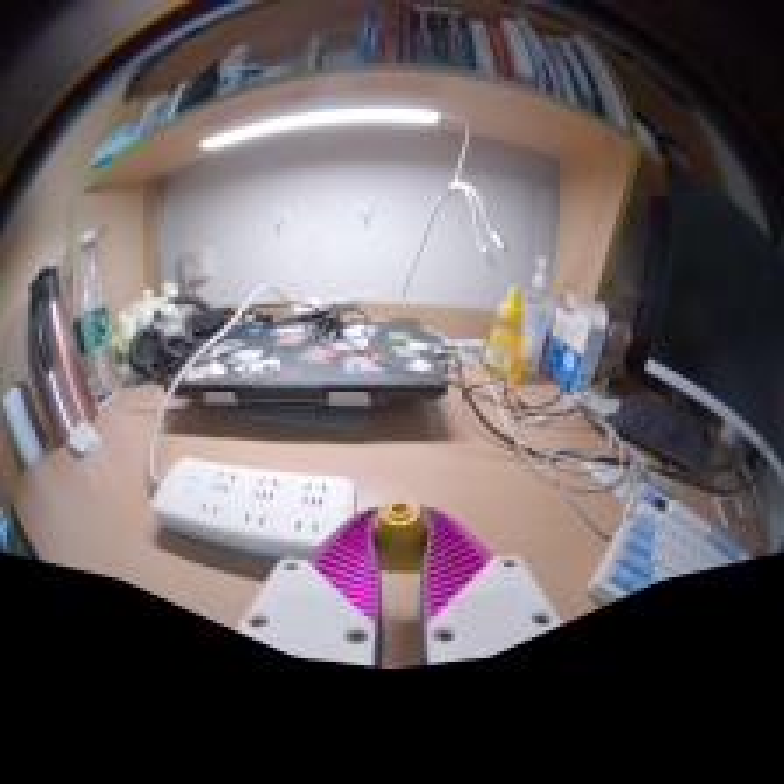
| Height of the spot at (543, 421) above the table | 0 mm |
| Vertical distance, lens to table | 215 mm |
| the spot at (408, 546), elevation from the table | 91 mm |
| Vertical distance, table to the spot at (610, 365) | 45 mm |
